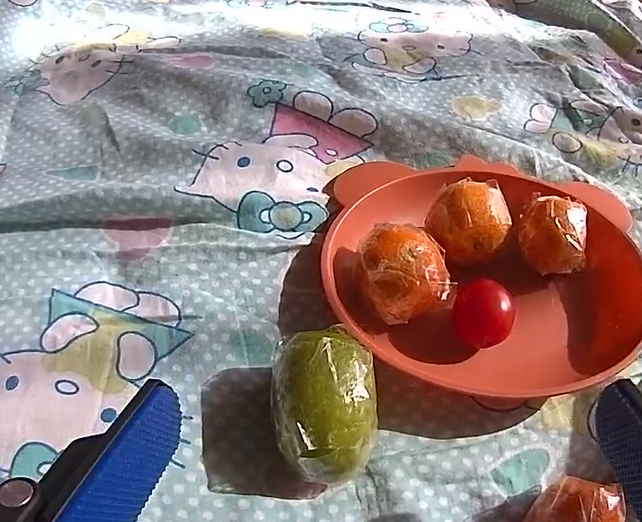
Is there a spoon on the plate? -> No, there's no spoon.
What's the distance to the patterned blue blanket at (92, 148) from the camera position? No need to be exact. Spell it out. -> eleven inches
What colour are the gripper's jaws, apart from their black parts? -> The gripper's jaws are blue.
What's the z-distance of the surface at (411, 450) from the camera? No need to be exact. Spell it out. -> seven inches
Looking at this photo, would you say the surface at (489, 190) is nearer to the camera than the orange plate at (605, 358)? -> no
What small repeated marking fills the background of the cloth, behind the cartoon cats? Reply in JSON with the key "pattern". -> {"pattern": "white polka dots"}
